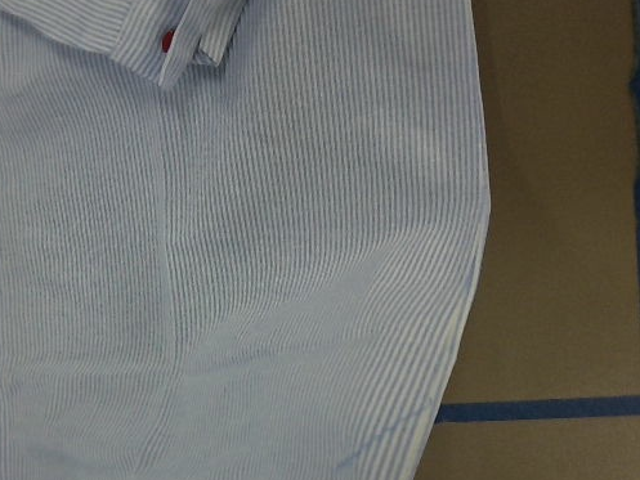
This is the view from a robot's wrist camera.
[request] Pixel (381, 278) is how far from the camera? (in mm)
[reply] 235 mm.
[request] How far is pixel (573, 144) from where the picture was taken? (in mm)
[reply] 248 mm.
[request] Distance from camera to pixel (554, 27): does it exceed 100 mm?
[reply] Yes.
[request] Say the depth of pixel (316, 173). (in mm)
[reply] 268 mm.
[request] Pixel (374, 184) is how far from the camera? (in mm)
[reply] 262 mm.
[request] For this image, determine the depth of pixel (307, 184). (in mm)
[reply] 269 mm.
